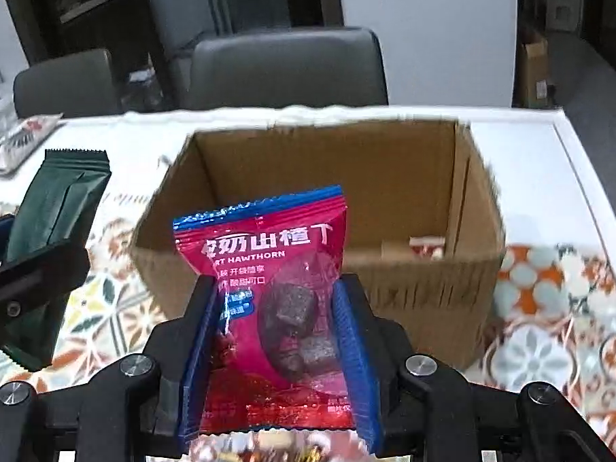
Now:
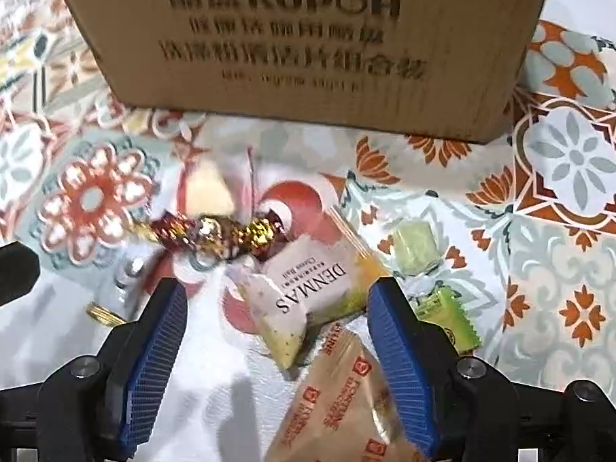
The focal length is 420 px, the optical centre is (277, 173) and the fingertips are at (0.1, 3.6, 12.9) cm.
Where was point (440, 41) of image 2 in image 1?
[422, 336]
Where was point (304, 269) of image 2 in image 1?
out of view
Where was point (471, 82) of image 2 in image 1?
[446, 347]
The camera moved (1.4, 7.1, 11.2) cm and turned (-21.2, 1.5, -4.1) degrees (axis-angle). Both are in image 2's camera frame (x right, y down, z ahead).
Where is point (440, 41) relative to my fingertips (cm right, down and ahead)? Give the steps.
Match in image 1: (422, 336)
Lens distortion: too large to triangulate
Estimated depth ≈ 16.3 cm
Right of the camera ≈ 7.0 cm
Down from the camera ≈ -5.6 cm
Offset = (right, down, depth) − fingertips = (7.0, -5.6, 16.3) − (0.1, 3.6, 12.9) = (6.9, -9.2, 3.4) cm
Would closing now pinch that exact spot? no
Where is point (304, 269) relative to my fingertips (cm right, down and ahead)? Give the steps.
Match in image 1: out of view, so can't triangulate
Estimated depth ≈ 16.7 cm
Right of the camera = (x − centre x) × depth ÷ focal length = (304 − 277) × 16.7 ÷ 420 = 1.1 cm
Down from the camera = (y − centre y) × depth ÷ focal length = (269 − 173) × 16.7 ÷ 420 = 3.8 cm
Offset = (right, down, depth) − fingertips = (1.1, 3.8, 16.7) − (0.1, 3.6, 12.9) = (1.0, 0.2, 3.8) cm
Would closing now pinch that exact spot? no
